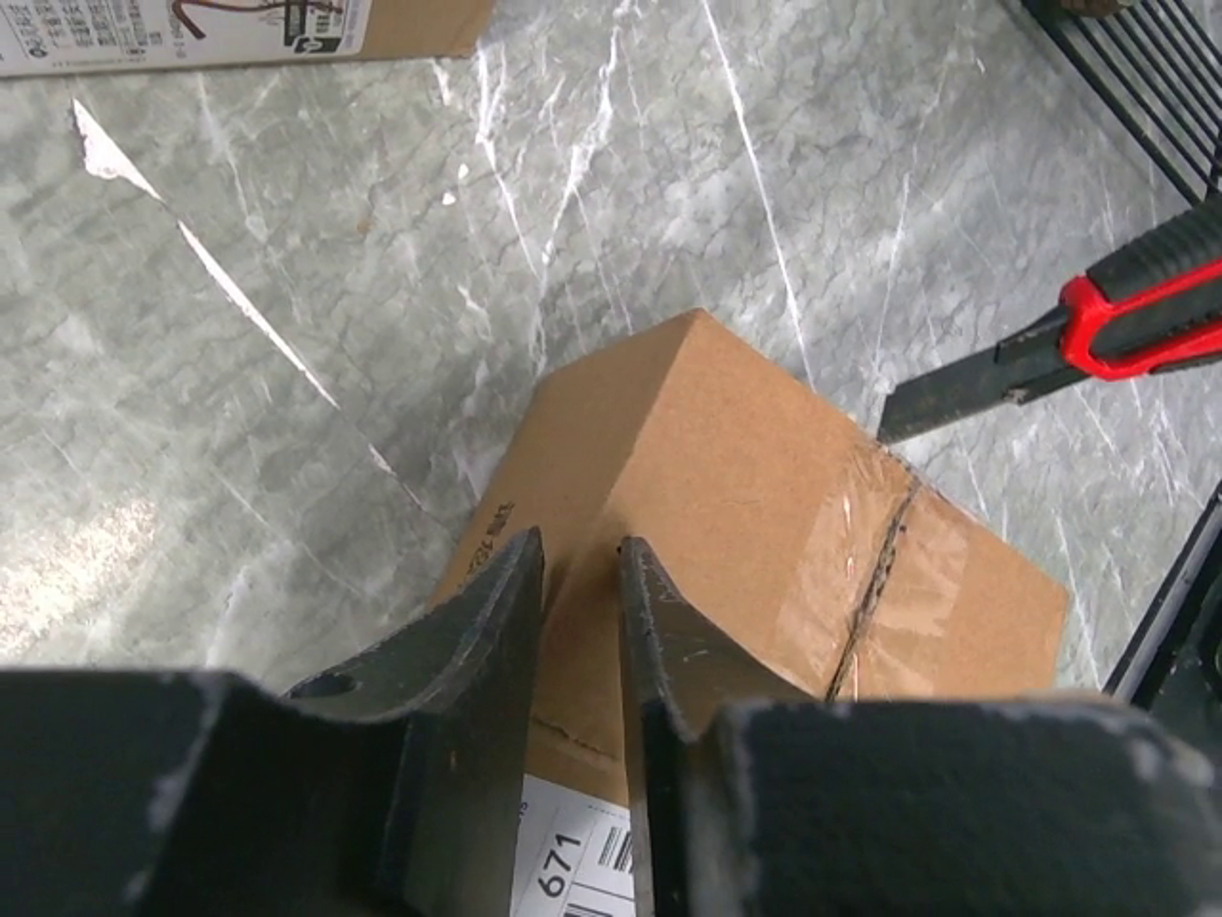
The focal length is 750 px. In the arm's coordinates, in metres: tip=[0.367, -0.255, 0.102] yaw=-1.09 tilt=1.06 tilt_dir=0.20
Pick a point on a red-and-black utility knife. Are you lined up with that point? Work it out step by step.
Red-and-black utility knife: at (1142, 314)
Spot straight below the gripper: (579, 552)
Error right in the picture ≈ 0.101 m
Error up in the picture ≈ 0.050 m
Picture right, in the arm's axes = (cos(yaw), sin(yaw)) = (cos(-1.09), sin(-1.09)) = (0.462, -0.887)
Picture up, in the arm's axes = (-sin(yaw), cos(yaw)) = (0.887, 0.462)
Move = error right × picture right + error up × picture up = 0.101 × (0.462, -0.887) + 0.050 × (0.887, 0.462) = (0.091, -0.066) m
New position = tip + move = (0.367, -0.255) + (0.091, -0.066) = (0.458, -0.321) m
Distance to move = √(0.091² + (-0.066)²) = 0.112 m
Lined up (within 0.02 m)? 0.112 ≥ 0.02, so no
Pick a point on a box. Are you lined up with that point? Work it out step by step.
Box: at (673, 438)
Spot straight below the gripper: (579, 552)
Error right in the picture ≈ 0.020 m
Error up in the picture ≈ 0.025 m
Picture right, in the arm's axes = (cos(yaw), sin(yaw)) = (cos(-1.09), sin(-1.09)) = (0.462, -0.887)
Picture up, in the arm's axes = (-sin(yaw), cos(yaw)) = (0.887, 0.462)
Move = error right × picture right + error up × picture up = 0.020 × (0.462, -0.887) + 0.025 × (0.887, 0.462) = (0.031, -0.006) m
New position = tip + move = (0.367, -0.255) + (0.031, -0.006) = (0.398, -0.261) m
Distance to move = √(0.031² + (-0.006)²) = 0.032 m
Lined up (within 0.02 m)? 0.032 ≥ 0.02, so no
